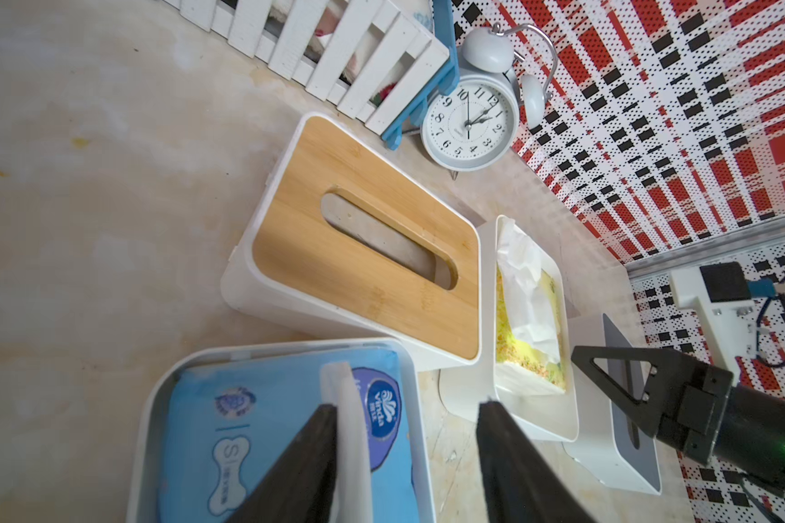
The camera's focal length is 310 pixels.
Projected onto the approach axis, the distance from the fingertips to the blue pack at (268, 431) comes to 16 mm.
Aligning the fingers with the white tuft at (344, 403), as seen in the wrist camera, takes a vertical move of 9 mm up.
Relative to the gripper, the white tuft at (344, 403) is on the left.
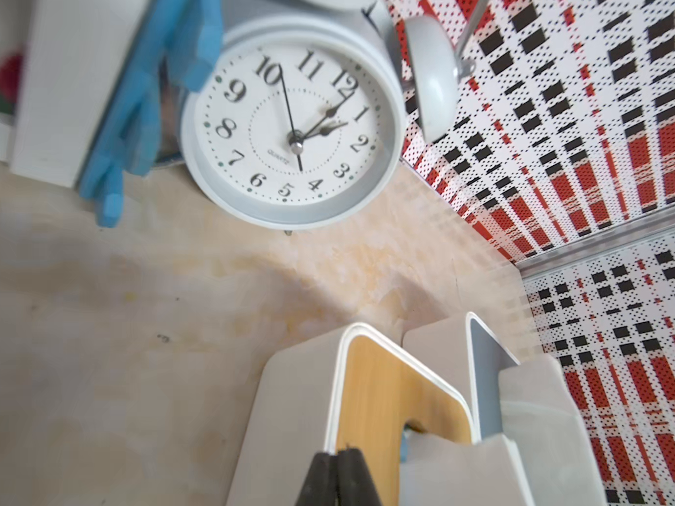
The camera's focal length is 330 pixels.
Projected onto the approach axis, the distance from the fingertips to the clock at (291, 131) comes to 107 mm.
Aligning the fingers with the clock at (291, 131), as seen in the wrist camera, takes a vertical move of 78 mm up.
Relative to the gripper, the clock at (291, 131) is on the left.
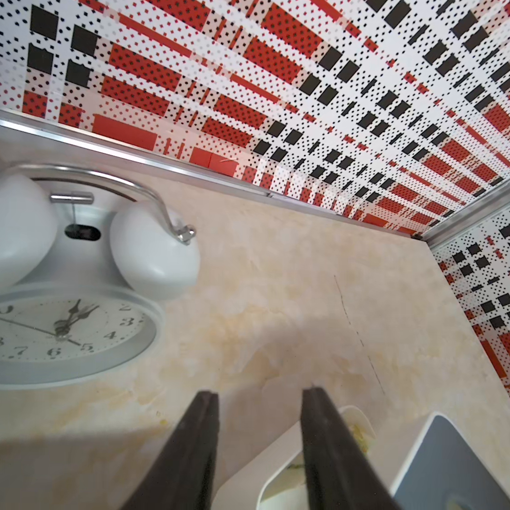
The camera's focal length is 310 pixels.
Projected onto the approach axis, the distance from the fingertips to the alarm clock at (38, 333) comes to 60 mm.
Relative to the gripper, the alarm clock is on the left.
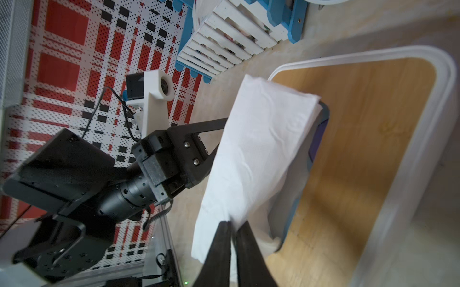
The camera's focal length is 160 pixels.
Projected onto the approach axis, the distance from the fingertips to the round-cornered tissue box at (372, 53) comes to 46 mm.
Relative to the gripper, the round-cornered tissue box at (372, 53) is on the right.
